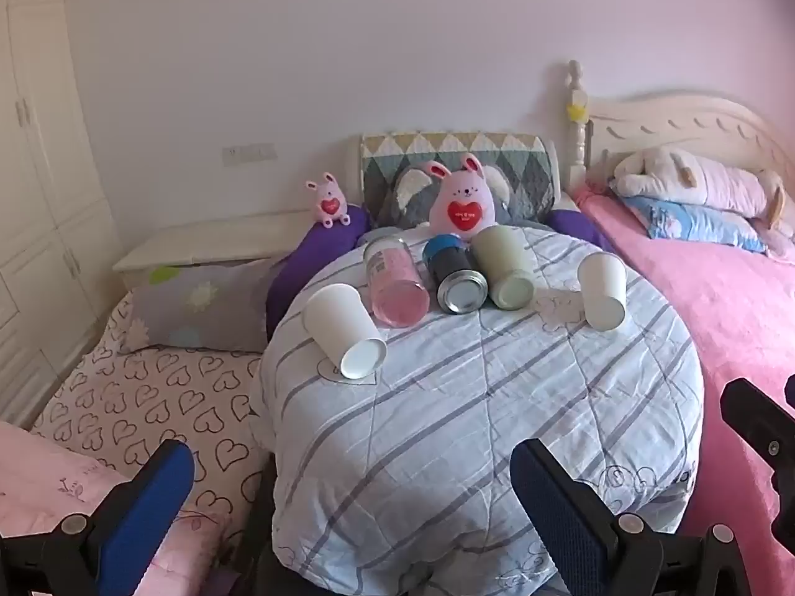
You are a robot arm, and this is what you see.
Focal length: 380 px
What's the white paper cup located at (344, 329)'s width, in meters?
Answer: 0.060 m
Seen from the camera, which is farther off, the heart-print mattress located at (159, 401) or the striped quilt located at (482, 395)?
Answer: the heart-print mattress
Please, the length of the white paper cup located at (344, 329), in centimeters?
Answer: 11.1 cm
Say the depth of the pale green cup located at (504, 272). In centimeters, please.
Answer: 43.7 cm
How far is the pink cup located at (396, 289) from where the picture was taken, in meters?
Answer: 0.433 m
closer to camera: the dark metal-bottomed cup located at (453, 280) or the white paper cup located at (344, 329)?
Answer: the white paper cup
